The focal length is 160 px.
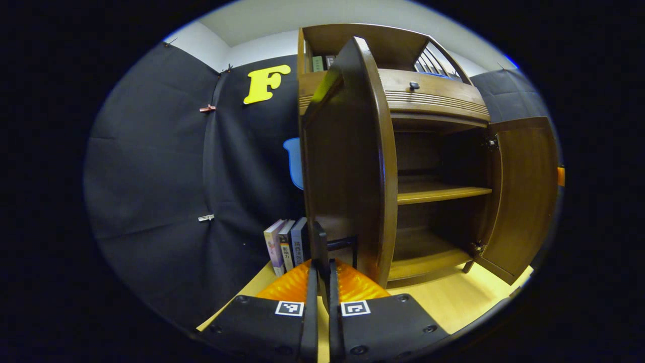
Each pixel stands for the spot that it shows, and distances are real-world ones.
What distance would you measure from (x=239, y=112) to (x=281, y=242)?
84.9cm

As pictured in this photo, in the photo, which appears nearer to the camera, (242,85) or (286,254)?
(286,254)

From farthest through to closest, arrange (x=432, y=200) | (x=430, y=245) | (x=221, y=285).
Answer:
(x=221, y=285) > (x=430, y=245) > (x=432, y=200)

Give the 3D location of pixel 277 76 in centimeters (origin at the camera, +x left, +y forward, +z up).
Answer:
(27.7, 77.1, 75.3)

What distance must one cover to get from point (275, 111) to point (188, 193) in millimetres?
708

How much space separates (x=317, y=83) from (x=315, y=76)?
3.1 centimetres

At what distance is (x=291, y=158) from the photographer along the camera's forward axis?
798 millimetres

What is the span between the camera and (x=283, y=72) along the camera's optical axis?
30.23 inches

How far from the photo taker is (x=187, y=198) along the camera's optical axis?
636 millimetres

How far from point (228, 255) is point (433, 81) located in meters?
1.372

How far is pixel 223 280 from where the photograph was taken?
74.4cm

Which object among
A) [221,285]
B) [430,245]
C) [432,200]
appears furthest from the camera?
[221,285]

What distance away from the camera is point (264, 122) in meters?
0.805

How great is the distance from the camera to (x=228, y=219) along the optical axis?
0.838 m

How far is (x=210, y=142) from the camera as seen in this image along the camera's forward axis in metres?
0.765

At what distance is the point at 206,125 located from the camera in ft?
2.458

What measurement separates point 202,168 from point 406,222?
3.826 feet

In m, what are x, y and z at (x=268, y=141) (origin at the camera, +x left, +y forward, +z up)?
(0.294, 0.816, 0.259)

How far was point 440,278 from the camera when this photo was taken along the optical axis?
38.1 cm

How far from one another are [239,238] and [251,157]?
1.911 feet

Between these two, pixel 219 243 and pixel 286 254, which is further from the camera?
pixel 219 243

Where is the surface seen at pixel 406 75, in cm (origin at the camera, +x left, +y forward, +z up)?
(-22.2, 29.1, 32.2)

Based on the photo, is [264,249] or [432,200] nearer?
[432,200]
